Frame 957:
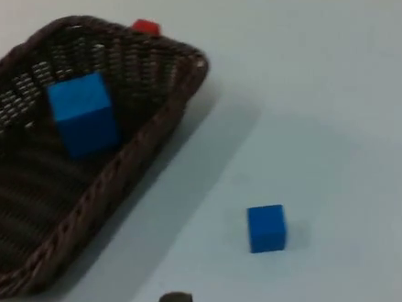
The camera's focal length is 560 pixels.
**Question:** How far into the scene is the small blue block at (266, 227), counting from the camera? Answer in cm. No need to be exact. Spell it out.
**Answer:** Forty-four centimetres.

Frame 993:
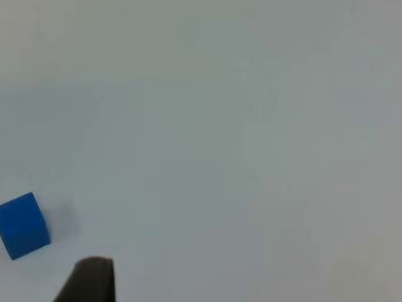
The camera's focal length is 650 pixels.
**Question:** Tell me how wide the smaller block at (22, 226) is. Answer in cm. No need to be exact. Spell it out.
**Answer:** Three centimetres.

